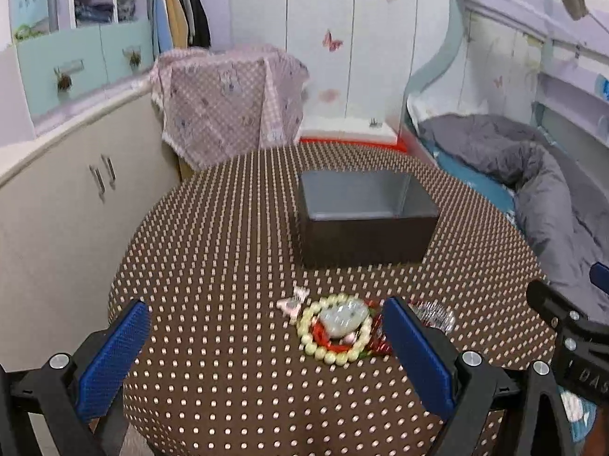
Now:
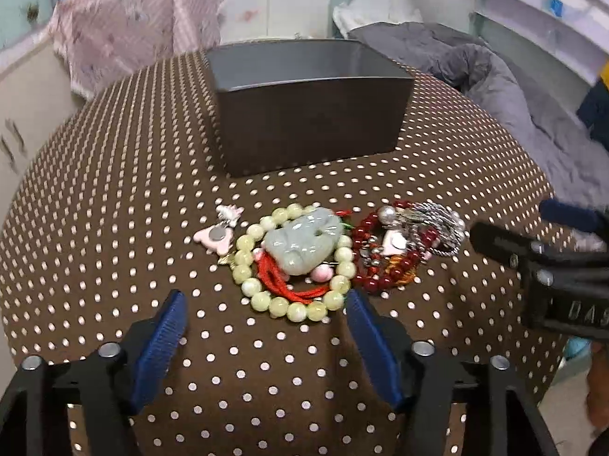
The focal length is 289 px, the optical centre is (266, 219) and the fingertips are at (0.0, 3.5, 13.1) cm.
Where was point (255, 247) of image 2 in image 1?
[313, 317]
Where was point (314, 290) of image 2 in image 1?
[343, 347]
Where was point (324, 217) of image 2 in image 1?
[358, 305]
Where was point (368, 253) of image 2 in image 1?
[381, 331]
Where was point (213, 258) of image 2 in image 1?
[286, 319]
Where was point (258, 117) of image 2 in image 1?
[330, 237]
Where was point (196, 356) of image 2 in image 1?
[266, 371]
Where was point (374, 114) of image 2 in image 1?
[409, 237]
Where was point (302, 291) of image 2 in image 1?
[336, 346]
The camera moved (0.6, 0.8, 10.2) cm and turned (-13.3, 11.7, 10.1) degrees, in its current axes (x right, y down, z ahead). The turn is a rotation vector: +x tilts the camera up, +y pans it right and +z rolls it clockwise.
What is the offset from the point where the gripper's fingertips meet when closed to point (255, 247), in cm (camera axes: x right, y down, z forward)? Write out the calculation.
In image 1: (313, 317)
Lens distortion: small
Corrected for the turn = (313, 317) rotated by (13.3, -11.7, -10.1) degrees = (263, 242)
Shift in x = 263 − 255 = 8 px, too small to triangulate
Estimated depth ≈ 15.0 cm
Right of the camera = (x − centre x) × depth / focal length = (255 − 266) × 15.0 / 289 = -0.6 cm
Down from the camera = (y − centre y) × depth / focal length = (247 − 219) × 15.0 / 289 = 1.5 cm
From the fingertips = (right, down, depth) − fingertips = (-0.6, 1.5, 15.0) − (0.0, 3.5, 13.1) = (-0.6, -2.0, 1.9) cm
Between the fingers? no
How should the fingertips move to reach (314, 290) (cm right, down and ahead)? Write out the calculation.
In image 1: (343, 347)
Lens distortion: too large to triangulate
Estimated depth ≈ 13.4 cm
Right of the camera = (x − centre x) × depth / focal length = (314 − 266) × 13.4 / 289 = 2.2 cm
Down from the camera = (y − centre y) × depth / focal length = (290 − 219) × 13.4 / 289 = 3.3 cm
From the fingertips = (right, down, depth) − fingertips = (2.2, 3.3, 13.4) − (0.0, 3.5, 13.1) = (2.2, -0.2, 0.3) cm
Between the fingers? maybe
